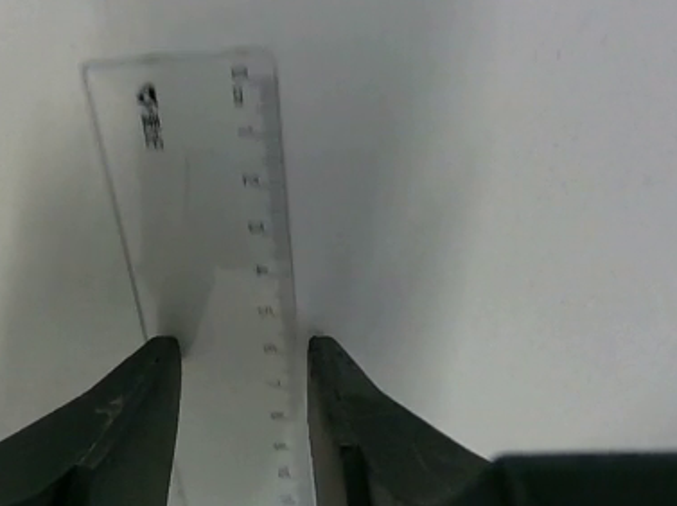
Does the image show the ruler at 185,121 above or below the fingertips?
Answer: above
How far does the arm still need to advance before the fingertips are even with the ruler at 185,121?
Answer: 0.019 meters
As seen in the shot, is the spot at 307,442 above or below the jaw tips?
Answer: below
